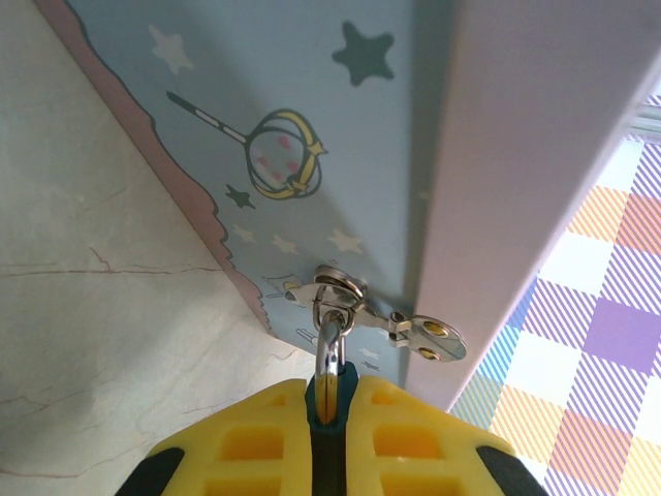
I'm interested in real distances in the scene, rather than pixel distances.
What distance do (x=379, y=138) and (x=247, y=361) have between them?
12.5cm

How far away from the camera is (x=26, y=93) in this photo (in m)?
0.060

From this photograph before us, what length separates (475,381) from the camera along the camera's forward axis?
0.638 m

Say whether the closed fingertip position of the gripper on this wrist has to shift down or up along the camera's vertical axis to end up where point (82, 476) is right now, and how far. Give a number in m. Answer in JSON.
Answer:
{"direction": "down", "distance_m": 0.019}

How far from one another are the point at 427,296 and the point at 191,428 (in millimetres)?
48

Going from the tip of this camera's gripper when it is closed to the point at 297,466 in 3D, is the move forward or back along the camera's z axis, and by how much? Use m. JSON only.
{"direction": "back", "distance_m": 0.034}

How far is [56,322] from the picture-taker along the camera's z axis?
0.251 ft

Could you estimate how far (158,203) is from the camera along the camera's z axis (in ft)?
0.297

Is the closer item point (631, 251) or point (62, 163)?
point (62, 163)

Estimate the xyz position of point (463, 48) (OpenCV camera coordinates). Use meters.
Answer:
(0.014, -0.020, 0.039)

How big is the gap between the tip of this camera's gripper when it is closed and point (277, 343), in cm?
8.9

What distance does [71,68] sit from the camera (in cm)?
6.5

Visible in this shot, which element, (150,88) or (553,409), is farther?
(553,409)

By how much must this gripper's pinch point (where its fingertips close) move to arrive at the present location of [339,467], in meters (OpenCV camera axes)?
(0.002, 0.005, -0.018)

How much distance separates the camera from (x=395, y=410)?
7.5 cm

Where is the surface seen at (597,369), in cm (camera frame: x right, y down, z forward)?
(40.6, 17.9, 59.7)

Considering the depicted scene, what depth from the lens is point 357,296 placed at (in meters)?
0.089

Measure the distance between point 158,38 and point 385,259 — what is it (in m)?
0.050

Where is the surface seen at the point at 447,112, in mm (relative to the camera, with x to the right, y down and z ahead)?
(14, -16, 46)

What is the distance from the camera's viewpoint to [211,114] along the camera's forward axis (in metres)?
0.063

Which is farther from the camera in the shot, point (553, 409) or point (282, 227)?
point (553, 409)

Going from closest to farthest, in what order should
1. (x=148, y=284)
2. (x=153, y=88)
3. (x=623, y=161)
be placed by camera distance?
1. (x=153, y=88)
2. (x=148, y=284)
3. (x=623, y=161)

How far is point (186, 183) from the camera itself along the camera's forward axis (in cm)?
8.6

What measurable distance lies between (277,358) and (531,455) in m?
0.584

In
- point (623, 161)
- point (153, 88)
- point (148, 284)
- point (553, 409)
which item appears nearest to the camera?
point (153, 88)

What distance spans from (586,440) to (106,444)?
687 millimetres

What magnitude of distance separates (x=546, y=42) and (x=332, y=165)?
0.106 ft
